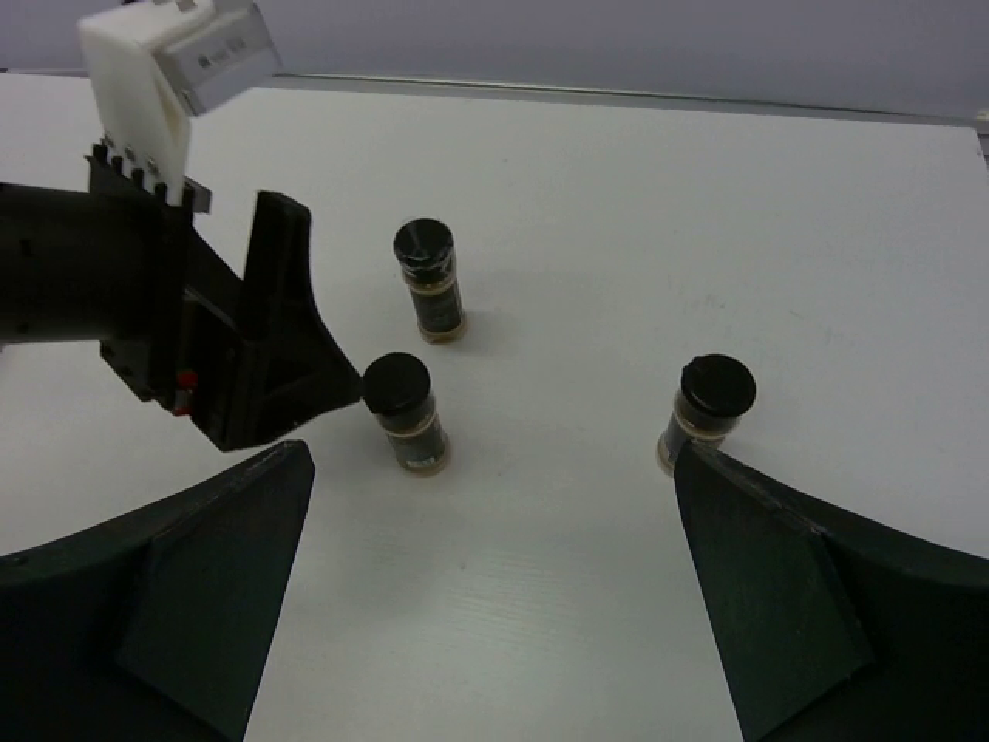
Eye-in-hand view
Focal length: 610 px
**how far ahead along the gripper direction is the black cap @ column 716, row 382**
5.3 in

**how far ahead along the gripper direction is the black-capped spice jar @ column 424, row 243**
9.6 in

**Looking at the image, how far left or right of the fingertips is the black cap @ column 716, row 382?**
4.9 in to the right

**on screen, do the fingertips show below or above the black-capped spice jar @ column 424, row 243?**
below

